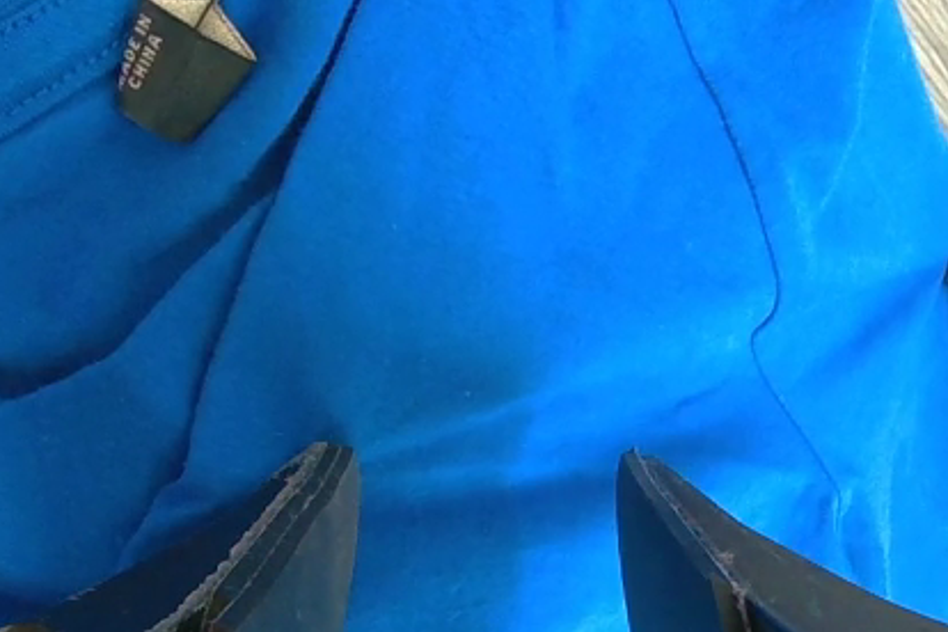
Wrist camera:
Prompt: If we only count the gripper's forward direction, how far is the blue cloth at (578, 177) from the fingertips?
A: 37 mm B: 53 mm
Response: B

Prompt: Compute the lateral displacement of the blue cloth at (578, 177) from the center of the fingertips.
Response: right: 18 mm

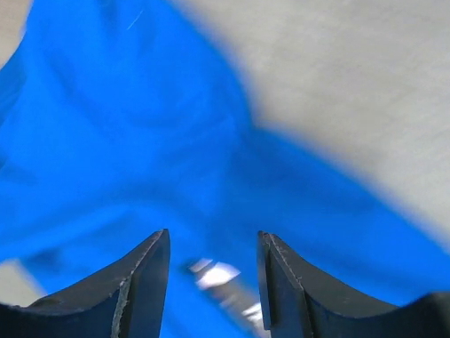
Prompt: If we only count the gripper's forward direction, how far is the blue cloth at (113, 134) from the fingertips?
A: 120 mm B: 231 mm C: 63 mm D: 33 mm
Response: A

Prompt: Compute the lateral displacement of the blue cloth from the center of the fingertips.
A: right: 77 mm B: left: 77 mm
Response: B

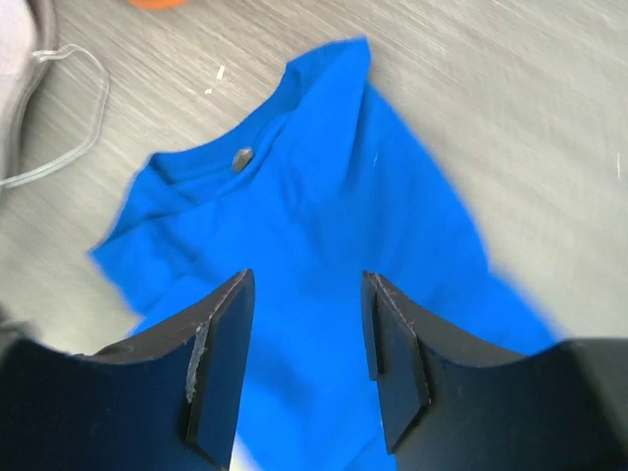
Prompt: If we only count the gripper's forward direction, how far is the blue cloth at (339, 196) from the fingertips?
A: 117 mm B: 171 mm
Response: A

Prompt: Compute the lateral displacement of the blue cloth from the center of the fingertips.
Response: right: 19 mm

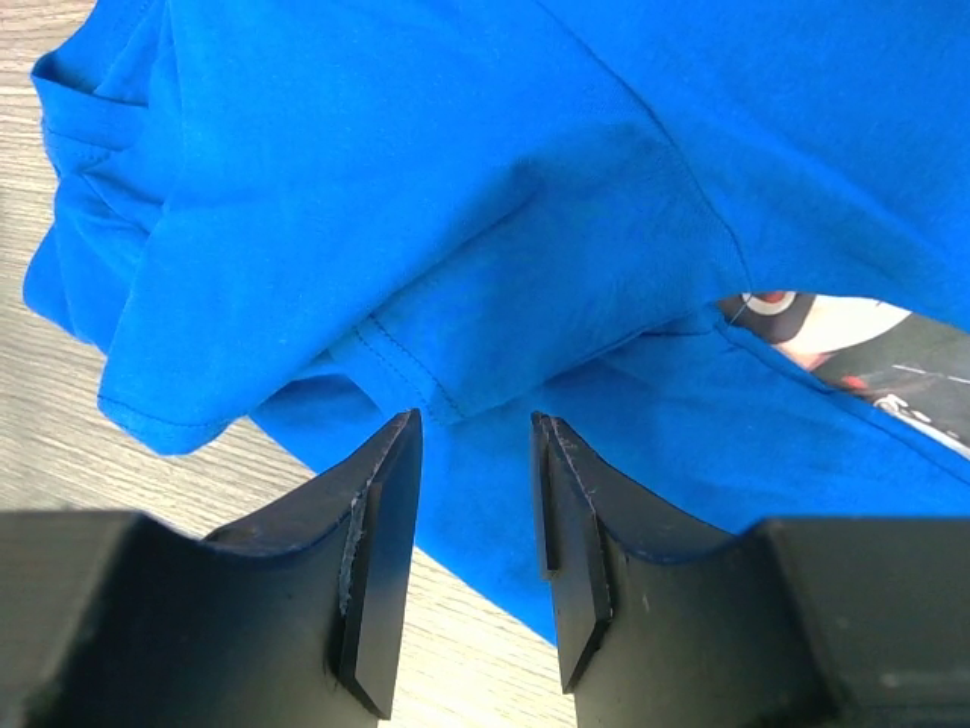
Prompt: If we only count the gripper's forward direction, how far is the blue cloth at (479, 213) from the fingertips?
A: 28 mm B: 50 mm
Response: A

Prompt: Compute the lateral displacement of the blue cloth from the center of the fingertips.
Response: right: 1 mm

